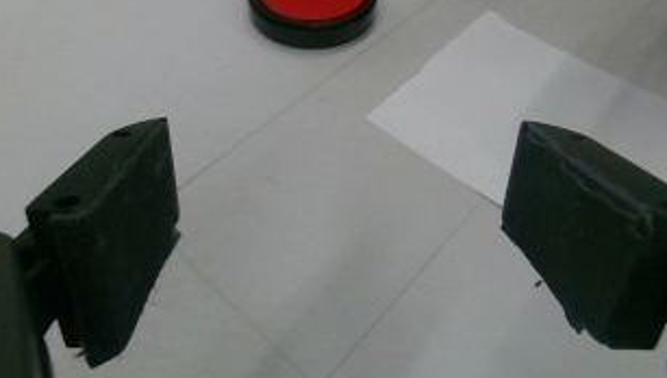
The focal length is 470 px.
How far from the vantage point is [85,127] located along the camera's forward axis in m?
0.205

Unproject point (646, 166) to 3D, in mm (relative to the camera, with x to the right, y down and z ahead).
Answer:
(132, -10, 205)

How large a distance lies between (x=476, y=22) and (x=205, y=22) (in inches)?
5.77

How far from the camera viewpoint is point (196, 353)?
15.1 cm

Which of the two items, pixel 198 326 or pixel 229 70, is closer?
pixel 198 326

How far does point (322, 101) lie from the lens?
8.68 inches

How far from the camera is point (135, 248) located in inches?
3.33

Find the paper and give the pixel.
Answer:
[555,118]

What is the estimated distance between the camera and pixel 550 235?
0.082 m

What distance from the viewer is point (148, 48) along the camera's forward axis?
0.779 ft

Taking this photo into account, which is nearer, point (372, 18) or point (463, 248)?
point (463, 248)

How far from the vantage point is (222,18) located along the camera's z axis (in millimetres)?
254

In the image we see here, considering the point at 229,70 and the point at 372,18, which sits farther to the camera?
the point at 372,18

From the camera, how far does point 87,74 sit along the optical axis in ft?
0.736

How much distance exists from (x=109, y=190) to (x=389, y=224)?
122 millimetres

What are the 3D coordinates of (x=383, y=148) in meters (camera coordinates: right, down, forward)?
(0.021, -0.017, 0.205)

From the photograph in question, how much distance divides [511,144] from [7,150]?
21.8cm

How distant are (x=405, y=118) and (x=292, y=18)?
0.077 m
